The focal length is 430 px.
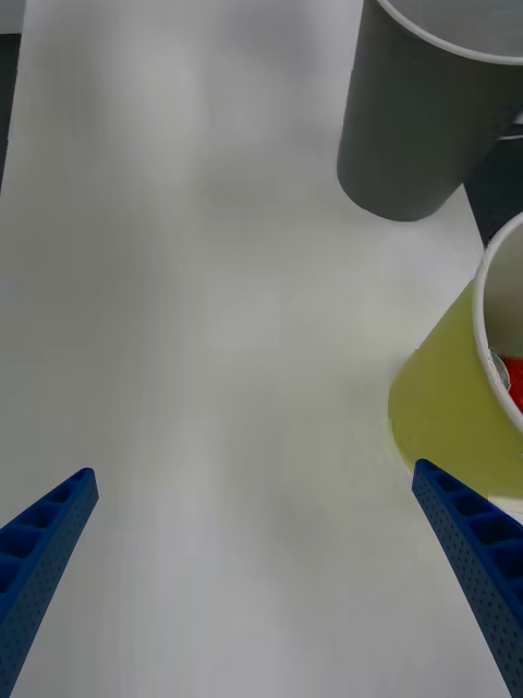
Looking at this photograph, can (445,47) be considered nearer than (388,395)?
Yes

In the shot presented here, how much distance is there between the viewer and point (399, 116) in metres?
0.410

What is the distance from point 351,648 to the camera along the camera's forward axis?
38.2 cm

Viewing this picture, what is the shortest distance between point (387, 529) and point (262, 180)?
0.441m

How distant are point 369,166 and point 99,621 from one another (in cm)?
53.5

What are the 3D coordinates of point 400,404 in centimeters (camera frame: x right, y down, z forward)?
(14.1, 5.1, 42.2)

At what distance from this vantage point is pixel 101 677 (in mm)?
358

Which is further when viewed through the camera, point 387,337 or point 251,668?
point 387,337

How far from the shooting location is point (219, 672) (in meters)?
0.368

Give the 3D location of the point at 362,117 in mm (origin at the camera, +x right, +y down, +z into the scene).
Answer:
(112, -251, 454)

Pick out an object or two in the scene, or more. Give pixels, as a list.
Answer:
- can (512, 382)

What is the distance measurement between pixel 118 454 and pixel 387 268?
37.4 centimetres

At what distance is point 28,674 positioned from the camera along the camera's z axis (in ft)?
1.154

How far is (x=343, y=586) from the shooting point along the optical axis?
0.400m

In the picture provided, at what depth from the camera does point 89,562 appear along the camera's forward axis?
1.268ft

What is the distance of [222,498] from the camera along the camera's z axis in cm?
41.8

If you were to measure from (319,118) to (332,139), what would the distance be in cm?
4.2

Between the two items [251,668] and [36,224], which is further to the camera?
[36,224]
